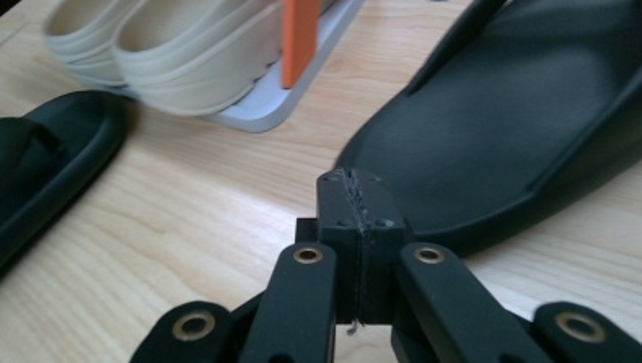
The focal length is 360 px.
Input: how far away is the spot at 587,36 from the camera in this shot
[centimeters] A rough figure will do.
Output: Around 17 cm.
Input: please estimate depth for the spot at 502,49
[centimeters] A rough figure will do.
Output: Its depth is about 18 cm.
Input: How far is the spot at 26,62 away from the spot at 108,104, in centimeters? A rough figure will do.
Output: Just about 21 cm.
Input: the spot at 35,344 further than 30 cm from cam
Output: No
